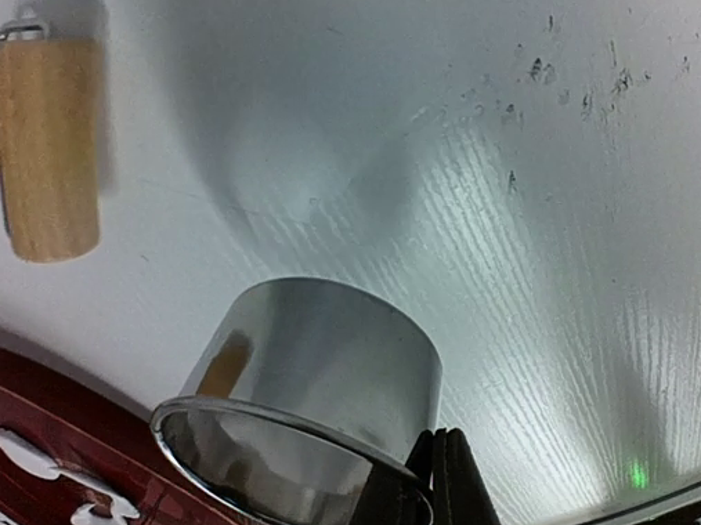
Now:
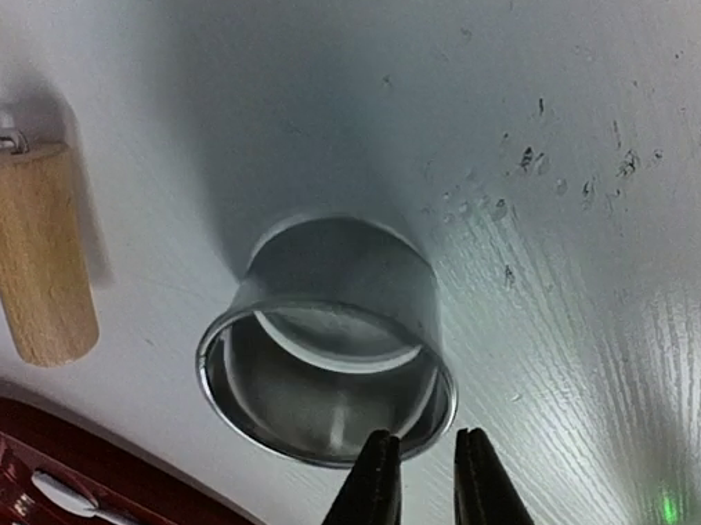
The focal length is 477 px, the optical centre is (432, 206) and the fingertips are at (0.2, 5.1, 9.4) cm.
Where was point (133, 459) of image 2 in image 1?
[100, 399]
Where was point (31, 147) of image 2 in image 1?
[60, 36]
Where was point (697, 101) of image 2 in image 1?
[681, 32]
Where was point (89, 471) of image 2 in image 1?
[61, 413]
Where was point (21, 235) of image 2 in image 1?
[42, 114]
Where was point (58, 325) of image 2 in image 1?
[64, 215]
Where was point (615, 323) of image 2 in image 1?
[605, 243]
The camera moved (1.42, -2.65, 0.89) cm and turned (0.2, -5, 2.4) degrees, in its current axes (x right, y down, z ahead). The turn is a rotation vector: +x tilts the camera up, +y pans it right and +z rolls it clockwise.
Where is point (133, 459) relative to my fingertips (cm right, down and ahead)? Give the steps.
In image 1: (100, 399)
Lens distortion: too large to triangulate
Estimated depth: about 19.1 cm
Right of the camera: about -15.6 cm
Down from the camera: about 13.2 cm
From the fingertips = (right, down, depth) - fingertips = (-15.6, 13.2, 19.1) - (0.2, 5.1, 9.4) = (-15.8, 8.1, 9.7) cm
Between the fingers? no
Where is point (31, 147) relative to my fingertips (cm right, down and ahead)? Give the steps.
In image 1: (60, 36)
Lens distortion: too large to triangulate
Estimated depth: about 10.9 cm
Right of the camera: about -12.3 cm
Down from the camera: about -1.8 cm
From the fingertips = (right, down, depth) - fingertips = (-12.3, -1.8, 10.9) - (0.2, 5.1, 9.4) = (-12.5, -6.9, 1.5) cm
Between the fingers? no
